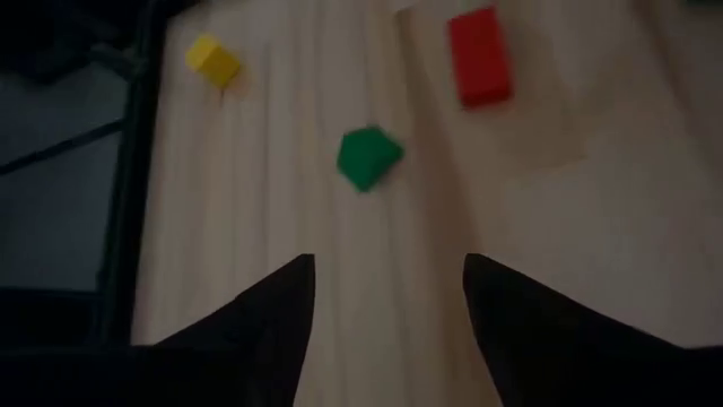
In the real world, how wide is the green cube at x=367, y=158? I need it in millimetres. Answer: ~40 millimetres
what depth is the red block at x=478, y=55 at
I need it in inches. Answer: ~8.6 inches
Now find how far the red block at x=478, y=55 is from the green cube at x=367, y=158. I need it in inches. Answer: ~3.6 inches
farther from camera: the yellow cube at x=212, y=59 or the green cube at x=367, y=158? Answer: the yellow cube
